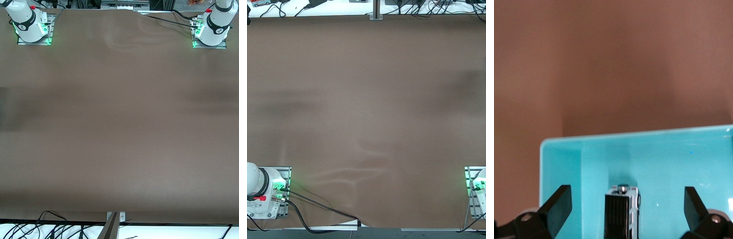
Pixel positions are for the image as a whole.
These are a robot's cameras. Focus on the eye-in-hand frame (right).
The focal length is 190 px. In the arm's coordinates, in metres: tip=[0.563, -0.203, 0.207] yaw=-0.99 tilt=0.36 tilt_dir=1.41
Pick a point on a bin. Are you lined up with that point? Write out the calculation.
Bin: pixel (656, 136)
Going straight down, the gripper lands at: (664, 164)
Error right in the picture ≈ 0.000 m
Error up in the picture ≈ 0.050 m
Picture right, in the arm's axes = (cos(yaw), sin(yaw)) = (cos(-0.99), sin(-0.99)) = (0.549, -0.836)
Picture up, in the arm's axes = (-sin(yaw), cos(yaw)) = (0.836, 0.549)
Move = error right · picture right + error up · picture up = 0.000 · (0.549, -0.836) + 0.050 · (0.836, 0.549) = (0.042, 0.027) m
Goal = tip + move = (0.563, -0.203) + (0.042, 0.027) = (0.605, -0.176) m
Length of the move = √(0.042² + 0.027²) = 0.050 m
Lined up (within 0.02 m)? 0.050 ≥ 0.02, so no
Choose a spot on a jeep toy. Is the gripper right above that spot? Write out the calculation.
Jeep toy: pixel (622, 212)
Going straight down, the gripper lands at: (664, 164)
Error right in the picture ≈ -0.059 m
Error up in the picture ≈ -0.068 m
Picture right, in the arm's axes = (cos(yaw), sin(yaw)) = (cos(-0.99), sin(-0.99)) = (0.549, -0.836)
Picture up, in the arm's axes = (-sin(yaw), cos(yaw)) = (0.836, 0.549)
Move = error right · picture right + error up · picture up = -0.059 · (0.549, -0.836) + (-0.068) · (0.836, 0.549) = (-0.089, 0.012) m
Goal = tip + move = (0.563, -0.203) + (-0.089, 0.012) = (0.474, -0.191) m
Length of the move = √((-0.089)² + 0.012²) = 0.090 m
Lined up (within 0.02 m)? 0.090 ≥ 0.02, so no
